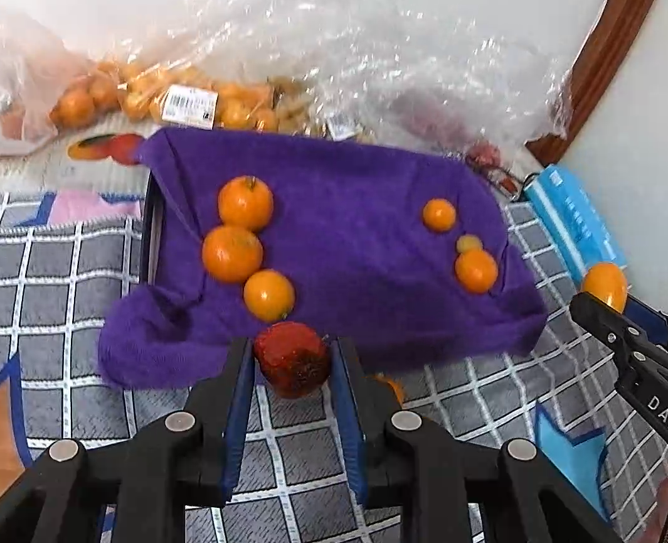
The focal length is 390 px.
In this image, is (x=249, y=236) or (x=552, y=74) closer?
(x=249, y=236)

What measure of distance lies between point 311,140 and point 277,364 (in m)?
0.274

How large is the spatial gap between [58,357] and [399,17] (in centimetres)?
41.0

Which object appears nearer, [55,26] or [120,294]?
[120,294]

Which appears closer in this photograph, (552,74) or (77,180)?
(77,180)

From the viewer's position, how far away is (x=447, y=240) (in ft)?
1.218

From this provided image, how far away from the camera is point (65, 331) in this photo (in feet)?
0.664

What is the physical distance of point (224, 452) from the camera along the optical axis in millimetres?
72

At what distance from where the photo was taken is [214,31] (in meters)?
0.307

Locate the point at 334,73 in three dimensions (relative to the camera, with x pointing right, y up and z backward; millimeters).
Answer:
(4, 204, -363)

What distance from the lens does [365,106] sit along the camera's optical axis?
1.205ft

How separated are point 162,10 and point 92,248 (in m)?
0.247

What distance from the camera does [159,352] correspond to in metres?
0.189

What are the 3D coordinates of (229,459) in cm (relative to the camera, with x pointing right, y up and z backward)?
(-2.1, -4.0, -7.3)

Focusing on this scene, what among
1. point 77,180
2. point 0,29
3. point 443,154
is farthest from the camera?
point 443,154

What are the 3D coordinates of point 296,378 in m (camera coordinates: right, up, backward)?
(-0.011, -0.033, -0.115)

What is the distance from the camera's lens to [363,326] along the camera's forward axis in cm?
28.3

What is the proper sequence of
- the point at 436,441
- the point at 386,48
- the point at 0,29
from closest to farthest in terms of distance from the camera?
the point at 436,441, the point at 0,29, the point at 386,48

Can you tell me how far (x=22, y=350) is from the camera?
184mm

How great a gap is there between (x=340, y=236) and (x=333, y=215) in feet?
0.084

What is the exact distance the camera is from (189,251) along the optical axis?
0.869 feet

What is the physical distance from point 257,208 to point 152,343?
0.425 feet

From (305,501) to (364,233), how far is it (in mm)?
222
